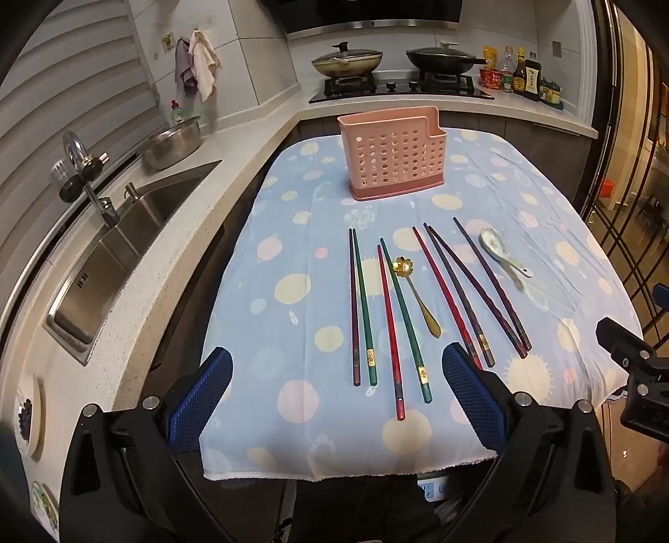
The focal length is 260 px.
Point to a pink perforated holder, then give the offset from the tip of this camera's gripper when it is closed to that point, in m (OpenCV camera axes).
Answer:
(393, 161), offset (0.098, -0.218, 0.266)

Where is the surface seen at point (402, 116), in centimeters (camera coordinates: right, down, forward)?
(11.9, -27.6, 38.9)

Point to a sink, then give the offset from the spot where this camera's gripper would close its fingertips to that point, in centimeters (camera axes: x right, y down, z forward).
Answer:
(121, 251), offset (-66.3, -9.6, 46.4)

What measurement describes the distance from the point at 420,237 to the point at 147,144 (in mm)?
1009

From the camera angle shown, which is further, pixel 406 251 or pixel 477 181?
pixel 477 181

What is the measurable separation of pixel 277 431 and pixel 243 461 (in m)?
0.061

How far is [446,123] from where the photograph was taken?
0.767 meters

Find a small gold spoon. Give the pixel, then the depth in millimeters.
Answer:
(416, 293), 307 millimeters

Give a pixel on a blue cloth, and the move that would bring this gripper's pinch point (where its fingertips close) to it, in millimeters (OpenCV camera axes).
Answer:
(268, 318), offset (-85, 25, 187)

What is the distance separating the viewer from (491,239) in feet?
1.098

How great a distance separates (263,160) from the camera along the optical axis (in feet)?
1.939

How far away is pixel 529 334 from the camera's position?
235 millimetres

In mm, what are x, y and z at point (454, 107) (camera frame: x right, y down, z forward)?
(422, -575, 703)

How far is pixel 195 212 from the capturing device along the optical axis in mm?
420

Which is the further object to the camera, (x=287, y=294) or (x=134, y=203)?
(x=134, y=203)

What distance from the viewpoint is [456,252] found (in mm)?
337

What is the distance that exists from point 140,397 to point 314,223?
38.1 centimetres

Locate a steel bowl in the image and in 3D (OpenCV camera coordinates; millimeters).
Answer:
(172, 142), at (-552, -435, 663)

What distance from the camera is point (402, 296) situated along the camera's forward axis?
12.02 inches

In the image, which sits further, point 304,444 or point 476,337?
point 476,337

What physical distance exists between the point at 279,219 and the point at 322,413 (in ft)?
1.086

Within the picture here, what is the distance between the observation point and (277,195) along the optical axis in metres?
0.507
